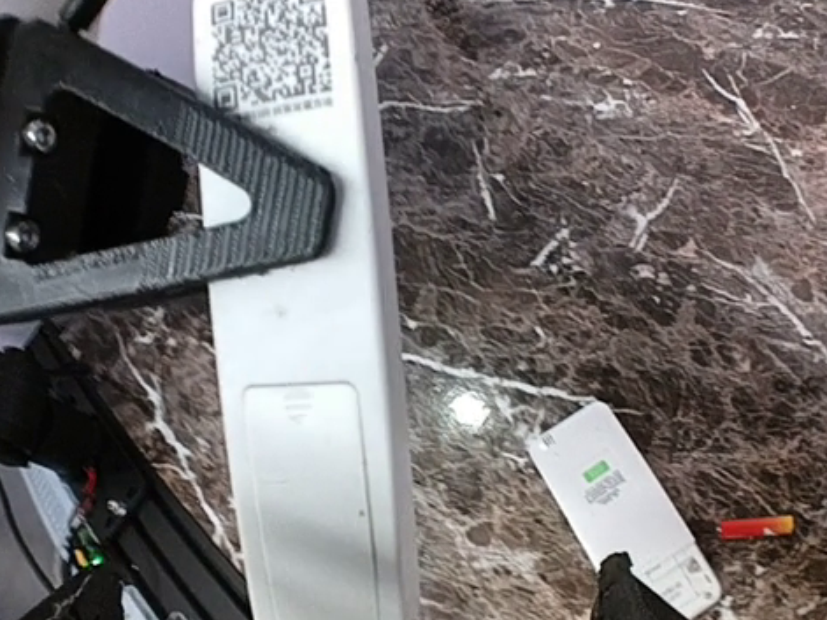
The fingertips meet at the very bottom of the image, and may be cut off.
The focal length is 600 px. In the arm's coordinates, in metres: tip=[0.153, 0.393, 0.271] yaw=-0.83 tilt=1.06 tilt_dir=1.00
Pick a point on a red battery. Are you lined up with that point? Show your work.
Red battery: at (754, 527)
Spot straight below the gripper: (402, 614)
Offset right in the image ≈ 0.120 m
Offset up in the image ≈ 0.031 m
Image right, in the arm's axes = (cos(yaw), sin(yaw)) = (cos(-0.83), sin(-0.83)) = (0.675, -0.738)
Image up, in the arm's axes = (-sin(yaw), cos(yaw)) = (0.738, 0.675)
Move = offset right × image right + offset up × image up = 0.120 × (0.675, -0.738) + 0.031 × (0.738, 0.675) = (0.104, -0.068) m
New position = tip + move = (0.153, 0.393) + (0.104, -0.068) = (0.257, 0.325) m
Distance to move = √(0.104² + (-0.068)²) = 0.124 m
Lined up (within 0.02 m)? 0.124 ≥ 0.02, so no
